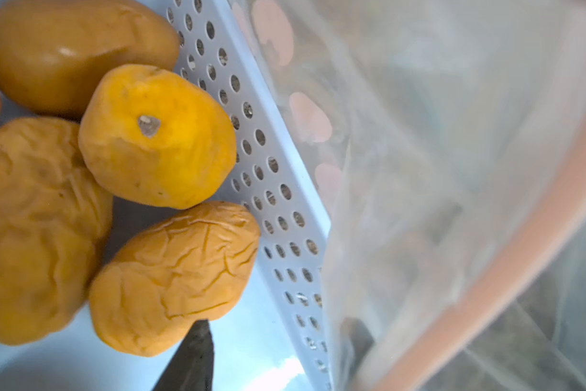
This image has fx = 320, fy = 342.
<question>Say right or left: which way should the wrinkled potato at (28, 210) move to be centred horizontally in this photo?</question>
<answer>right</answer>
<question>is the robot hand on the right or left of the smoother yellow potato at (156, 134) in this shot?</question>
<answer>right</answer>
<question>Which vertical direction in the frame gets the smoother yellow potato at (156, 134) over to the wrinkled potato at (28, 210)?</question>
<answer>down</answer>
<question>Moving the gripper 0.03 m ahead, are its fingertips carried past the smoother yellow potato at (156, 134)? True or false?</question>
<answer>false</answer>
